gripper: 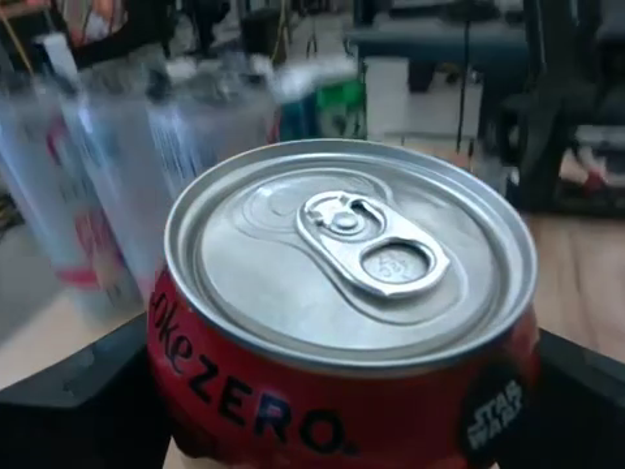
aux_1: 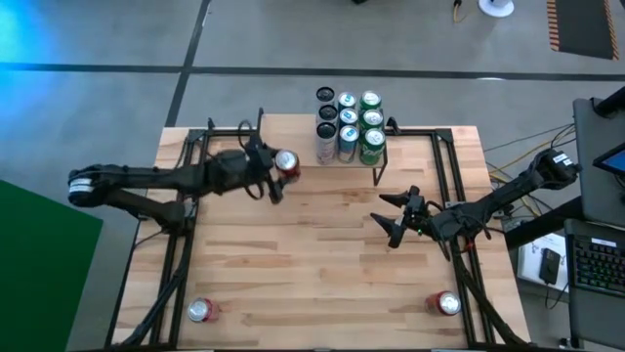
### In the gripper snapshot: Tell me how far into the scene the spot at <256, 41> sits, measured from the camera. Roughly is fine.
~430 cm

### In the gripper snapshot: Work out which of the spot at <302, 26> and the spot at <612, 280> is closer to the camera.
the spot at <612, 280>

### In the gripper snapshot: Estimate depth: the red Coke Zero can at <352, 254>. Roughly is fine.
~6 cm

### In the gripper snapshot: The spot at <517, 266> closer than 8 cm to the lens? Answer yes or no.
yes

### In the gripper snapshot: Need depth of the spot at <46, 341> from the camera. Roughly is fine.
~27 cm

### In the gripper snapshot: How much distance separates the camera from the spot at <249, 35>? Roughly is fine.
~428 cm

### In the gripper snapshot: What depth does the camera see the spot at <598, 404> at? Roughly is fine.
~6 cm

